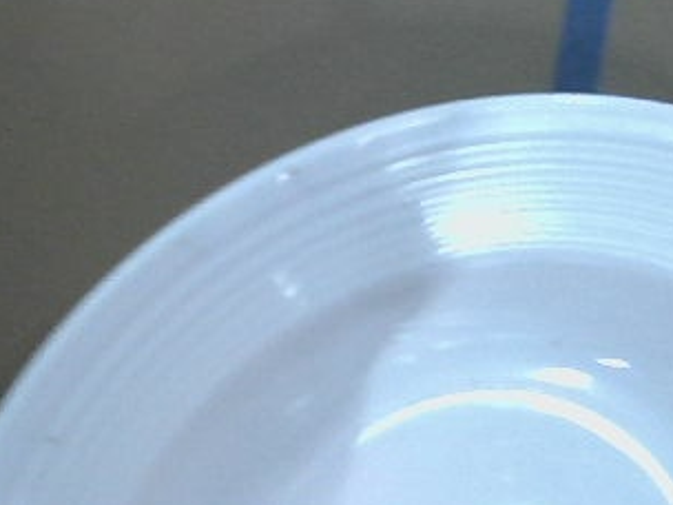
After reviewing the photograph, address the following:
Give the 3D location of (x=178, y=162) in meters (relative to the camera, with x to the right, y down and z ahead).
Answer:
(-0.033, -0.018, 0.210)

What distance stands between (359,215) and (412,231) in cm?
1.1

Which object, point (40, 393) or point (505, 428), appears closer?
point (40, 393)

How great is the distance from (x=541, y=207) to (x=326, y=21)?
2.31 inches

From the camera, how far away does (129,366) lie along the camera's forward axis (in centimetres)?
18.2

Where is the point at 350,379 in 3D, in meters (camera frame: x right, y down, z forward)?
(0.003, 0.025, 0.205)

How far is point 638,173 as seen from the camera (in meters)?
0.19

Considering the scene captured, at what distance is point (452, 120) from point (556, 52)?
4.7 cm

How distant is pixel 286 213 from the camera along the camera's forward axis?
0.18 m

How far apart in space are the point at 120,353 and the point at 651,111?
10.4 cm

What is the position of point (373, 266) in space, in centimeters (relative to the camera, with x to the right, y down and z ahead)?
(0.7, 0.3, 19.0)

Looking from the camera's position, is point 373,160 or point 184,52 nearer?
point 373,160

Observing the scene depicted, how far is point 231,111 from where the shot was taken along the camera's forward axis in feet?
0.69

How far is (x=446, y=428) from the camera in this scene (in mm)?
215

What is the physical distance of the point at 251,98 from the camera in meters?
0.21

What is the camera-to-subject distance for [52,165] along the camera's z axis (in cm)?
20.6

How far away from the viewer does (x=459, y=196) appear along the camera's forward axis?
0.19 meters

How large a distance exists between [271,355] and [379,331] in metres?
0.02

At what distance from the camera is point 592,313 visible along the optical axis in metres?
0.20

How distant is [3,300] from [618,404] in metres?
0.13

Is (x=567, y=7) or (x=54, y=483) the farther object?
(x=567, y=7)
